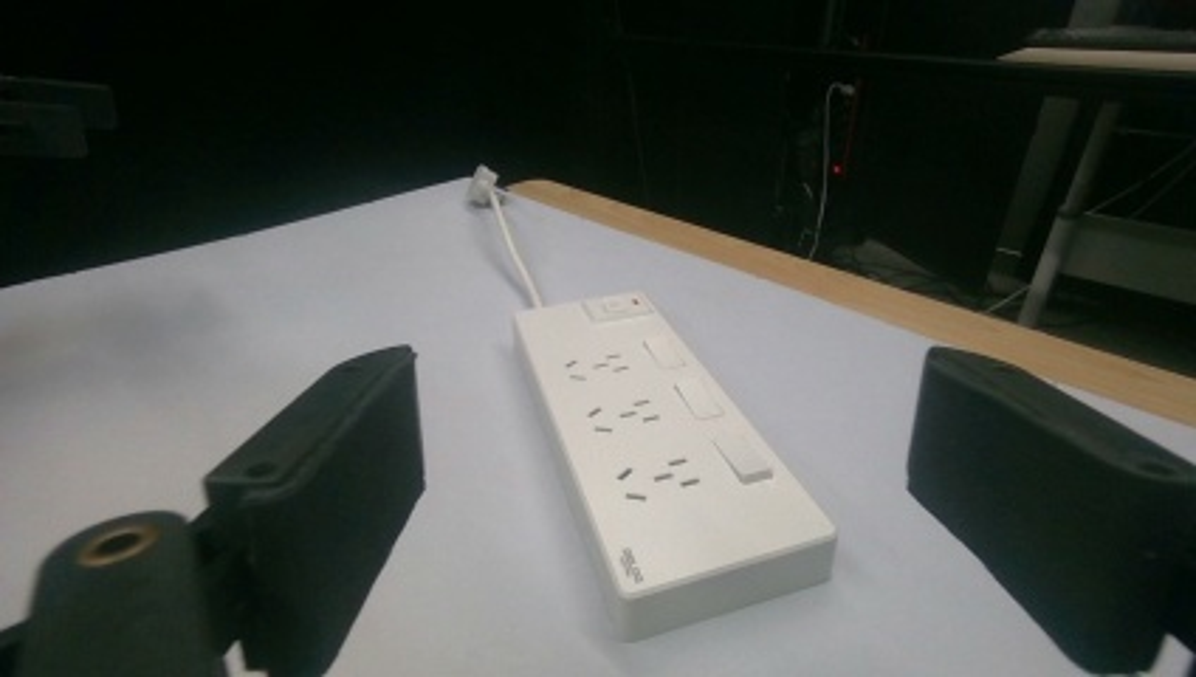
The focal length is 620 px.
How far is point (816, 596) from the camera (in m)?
0.23
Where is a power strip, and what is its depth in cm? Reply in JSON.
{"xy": [709, 528], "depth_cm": 22.6}
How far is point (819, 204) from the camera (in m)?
1.97
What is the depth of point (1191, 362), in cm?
148.1
